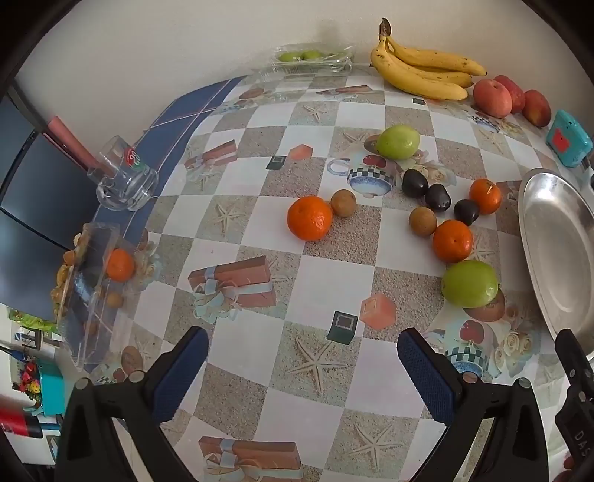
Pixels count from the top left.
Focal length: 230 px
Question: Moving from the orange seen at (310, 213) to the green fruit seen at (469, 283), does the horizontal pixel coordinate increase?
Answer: yes

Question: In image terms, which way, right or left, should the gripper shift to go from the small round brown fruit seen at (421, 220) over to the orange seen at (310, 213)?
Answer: left

